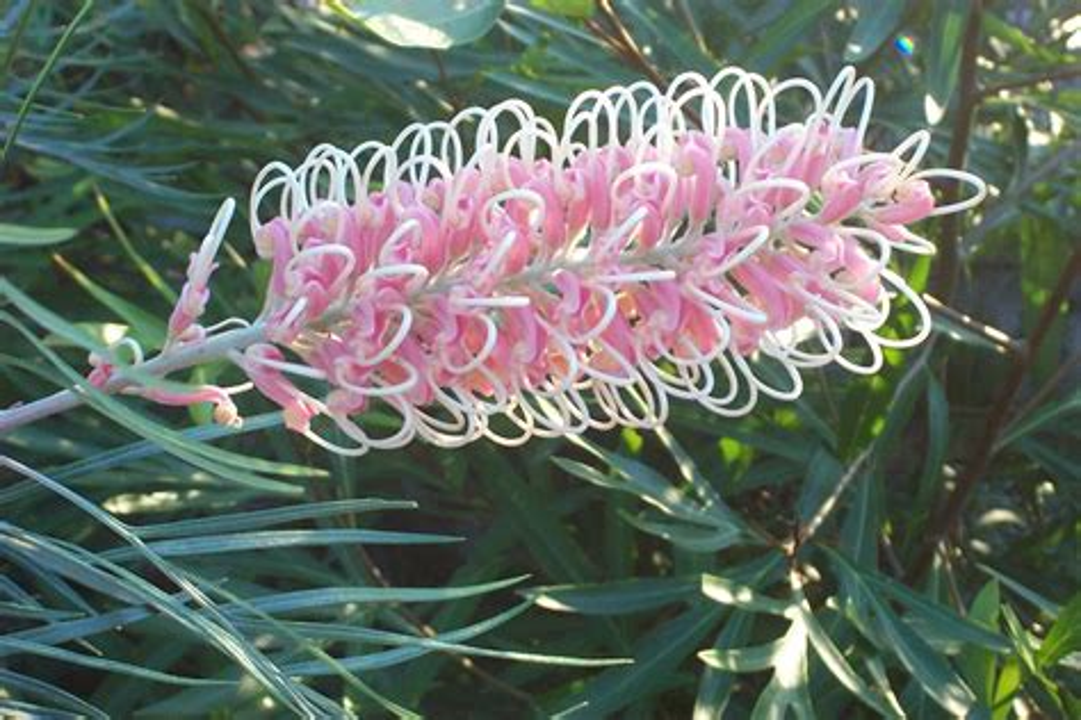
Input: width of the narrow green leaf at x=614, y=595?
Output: 0.7 centimetres
